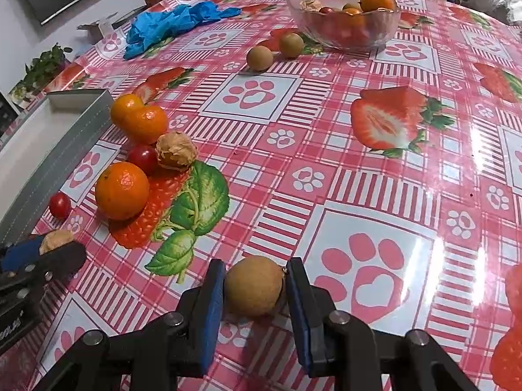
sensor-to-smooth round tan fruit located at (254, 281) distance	10.7 centimetres
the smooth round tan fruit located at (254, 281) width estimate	2.4 centimetres
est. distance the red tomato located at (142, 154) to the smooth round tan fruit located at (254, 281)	12.8 centimetres
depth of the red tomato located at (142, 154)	18.2 centimetres
